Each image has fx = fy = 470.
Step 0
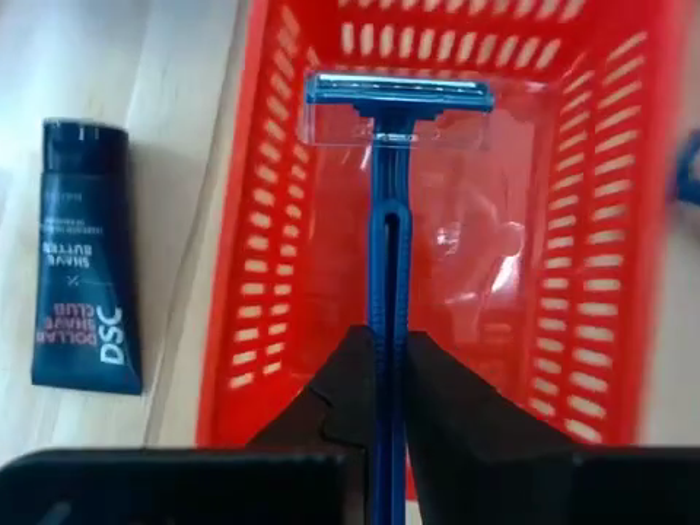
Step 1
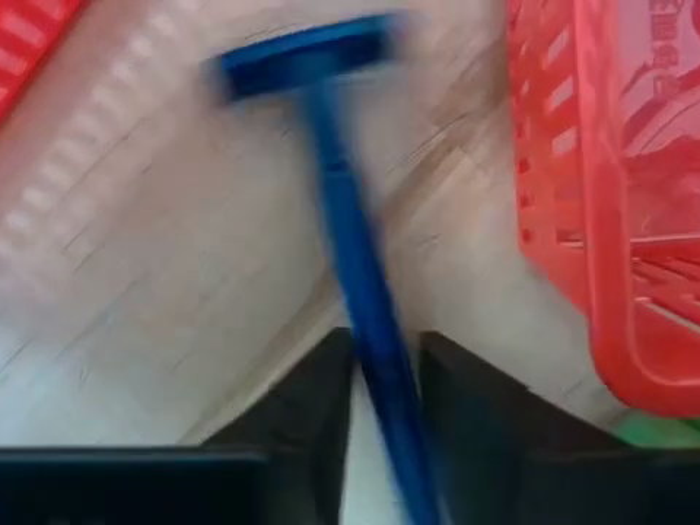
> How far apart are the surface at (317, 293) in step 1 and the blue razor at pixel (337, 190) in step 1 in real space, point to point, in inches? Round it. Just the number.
1
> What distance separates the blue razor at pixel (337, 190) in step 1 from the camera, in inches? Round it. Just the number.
4
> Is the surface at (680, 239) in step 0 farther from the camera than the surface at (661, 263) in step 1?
yes
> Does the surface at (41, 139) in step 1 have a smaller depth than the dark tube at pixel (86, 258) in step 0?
yes
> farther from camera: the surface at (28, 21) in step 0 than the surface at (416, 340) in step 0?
yes
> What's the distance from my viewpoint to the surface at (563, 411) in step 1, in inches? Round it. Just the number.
3
